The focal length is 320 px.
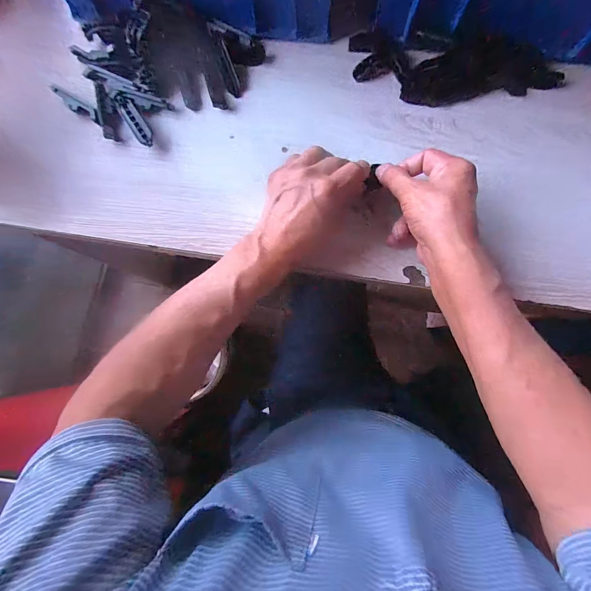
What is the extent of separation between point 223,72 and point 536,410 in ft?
1.530

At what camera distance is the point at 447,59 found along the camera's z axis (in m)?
0.374

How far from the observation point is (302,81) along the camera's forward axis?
0.389 m

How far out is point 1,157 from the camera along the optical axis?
16.77 inches

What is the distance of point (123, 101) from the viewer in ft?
1.240

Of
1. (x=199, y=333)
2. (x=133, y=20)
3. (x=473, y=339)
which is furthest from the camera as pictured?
(x=133, y=20)

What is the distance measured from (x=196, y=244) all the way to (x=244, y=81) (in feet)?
0.685

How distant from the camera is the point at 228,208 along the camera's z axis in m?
0.382

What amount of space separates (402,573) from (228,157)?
1.351 feet

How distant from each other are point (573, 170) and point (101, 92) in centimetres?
56.2

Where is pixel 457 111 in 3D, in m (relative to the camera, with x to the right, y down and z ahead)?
(0.194, -0.221, 0.384)

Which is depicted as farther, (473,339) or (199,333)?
(199,333)

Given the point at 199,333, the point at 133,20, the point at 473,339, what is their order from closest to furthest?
the point at 473,339, the point at 199,333, the point at 133,20

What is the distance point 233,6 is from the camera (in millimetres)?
370

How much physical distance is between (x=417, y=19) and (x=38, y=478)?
55.2 centimetres

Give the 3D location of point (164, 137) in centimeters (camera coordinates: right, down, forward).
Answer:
(-15.7, -18.9, 38.2)

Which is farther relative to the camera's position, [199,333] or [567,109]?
[567,109]

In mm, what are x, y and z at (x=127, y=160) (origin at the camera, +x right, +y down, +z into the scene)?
(-201, -162, 384)

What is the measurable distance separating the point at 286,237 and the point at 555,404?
0.825ft

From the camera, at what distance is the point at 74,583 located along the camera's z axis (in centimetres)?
17.6

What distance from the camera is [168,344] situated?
0.285m

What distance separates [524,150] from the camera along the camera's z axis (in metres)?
0.380

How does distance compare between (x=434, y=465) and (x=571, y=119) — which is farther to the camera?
(x=571, y=119)
